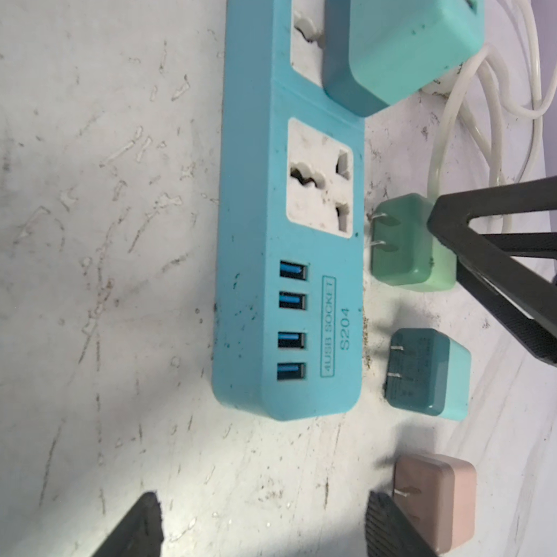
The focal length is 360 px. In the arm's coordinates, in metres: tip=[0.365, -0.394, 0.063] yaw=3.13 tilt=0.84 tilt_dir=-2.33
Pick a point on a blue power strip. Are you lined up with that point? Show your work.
Blue power strip: pixel (291, 269)
Spot straight below the gripper: (192, 473)
Offset right in the picture ≈ 0.020 m
Offset up in the picture ≈ 0.066 m
Picture right, in the arm's axes = (cos(yaw), sin(yaw)) = (cos(3.13), sin(3.13)) = (-1.000, 0.012)
Picture up, in the arm's axes = (-sin(yaw), cos(yaw)) = (-0.012, -1.000)
Move = offset right × picture right + offset up × picture up = 0.020 × (-1.000, 0.012) + 0.066 × (-0.012, -1.000) = (-0.021, -0.066) m
Goal = tip + move = (0.365, -0.394) + (-0.021, -0.066) = (0.344, -0.460) m
Distance to move = √((-0.021)² + (-0.066)²) = 0.069 m
Lined up (within 0.02 m)? 0.069 ≥ 0.02, so no
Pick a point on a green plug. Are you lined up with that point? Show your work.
Green plug: pixel (412, 263)
Spot straight below the gripper: (192, 473)
Offset right in the picture ≈ 0.104 m
Offset up in the picture ≈ 0.080 m
Picture right, in the arm's axes = (cos(yaw), sin(yaw)) = (cos(3.13), sin(3.13)) = (-1.000, 0.012)
Picture up, in the arm's axes = (-sin(yaw), cos(yaw)) = (-0.012, -1.000)
Move = offset right × picture right + offset up × picture up = 0.104 × (-1.000, 0.012) + 0.080 × (-0.012, -1.000) = (-0.105, -0.079) m
Goal = tip + move = (0.365, -0.394) + (-0.105, -0.079) = (0.260, -0.473) m
Distance to move = √((-0.105)² + (-0.079)²) = 0.131 m
Lined up (within 0.02 m)? 0.131 ≥ 0.02, so no
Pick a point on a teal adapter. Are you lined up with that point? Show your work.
Teal adapter: pixel (398, 37)
Spot straight below the gripper: (192, 473)
Offset right in the picture ≈ 0.031 m
Offset up in the picture ≈ 0.126 m
Picture right, in the arm's axes = (cos(yaw), sin(yaw)) = (cos(3.13), sin(3.13)) = (-1.000, 0.012)
Picture up, in the arm's axes = (-sin(yaw), cos(yaw)) = (-0.012, -1.000)
Move = offset right × picture right + offset up × picture up = 0.031 × (-1.000, 0.012) + 0.126 × (-0.012, -1.000) = (-0.033, -0.126) m
Goal = tip + move = (0.365, -0.394) + (-0.033, -0.126) = (0.332, -0.520) m
Distance to move = √((-0.033)² + (-0.126)²) = 0.130 m
Lined up (within 0.02 m)? 0.130 ≥ 0.02, so no
